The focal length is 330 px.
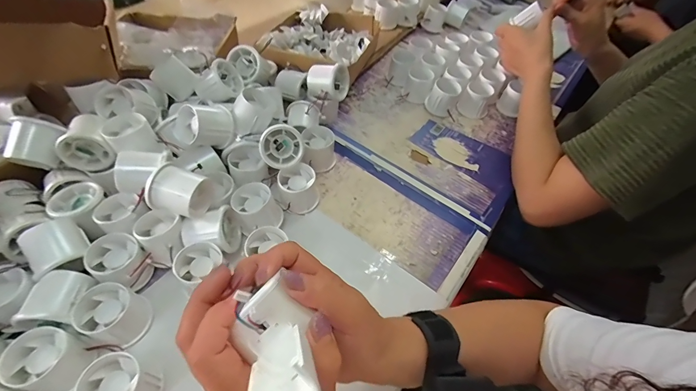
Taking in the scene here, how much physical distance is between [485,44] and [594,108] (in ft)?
0.983

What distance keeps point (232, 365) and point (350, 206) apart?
1.029ft

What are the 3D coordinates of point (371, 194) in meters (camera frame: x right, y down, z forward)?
(0.035, -0.001, 0.497)

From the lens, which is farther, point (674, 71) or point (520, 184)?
point (520, 184)

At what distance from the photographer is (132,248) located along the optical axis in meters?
0.379

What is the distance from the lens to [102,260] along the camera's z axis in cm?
36.6

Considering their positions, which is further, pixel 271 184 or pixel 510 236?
pixel 510 236

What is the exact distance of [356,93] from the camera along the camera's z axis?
65.9 cm

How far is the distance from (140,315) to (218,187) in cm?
17.1

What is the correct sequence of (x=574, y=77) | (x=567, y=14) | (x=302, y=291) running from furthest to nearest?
(x=574, y=77) → (x=567, y=14) → (x=302, y=291)

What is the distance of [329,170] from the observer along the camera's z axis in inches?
20.47

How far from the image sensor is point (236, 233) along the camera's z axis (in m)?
0.427

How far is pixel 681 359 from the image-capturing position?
21.3 cm

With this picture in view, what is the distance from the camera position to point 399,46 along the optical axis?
78.1cm

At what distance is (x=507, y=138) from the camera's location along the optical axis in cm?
60.6

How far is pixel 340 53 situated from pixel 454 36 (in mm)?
305

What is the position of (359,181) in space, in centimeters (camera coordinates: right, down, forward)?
(1.8, -2.1, 51.1)

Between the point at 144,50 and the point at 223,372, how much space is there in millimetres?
610

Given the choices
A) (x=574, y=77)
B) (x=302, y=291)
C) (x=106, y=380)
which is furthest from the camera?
(x=574, y=77)

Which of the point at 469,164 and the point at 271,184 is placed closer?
the point at 271,184

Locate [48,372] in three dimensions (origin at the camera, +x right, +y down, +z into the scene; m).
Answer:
(-0.274, 0.162, 0.301)

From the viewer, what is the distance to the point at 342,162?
532mm

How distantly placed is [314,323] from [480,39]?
78.3 cm
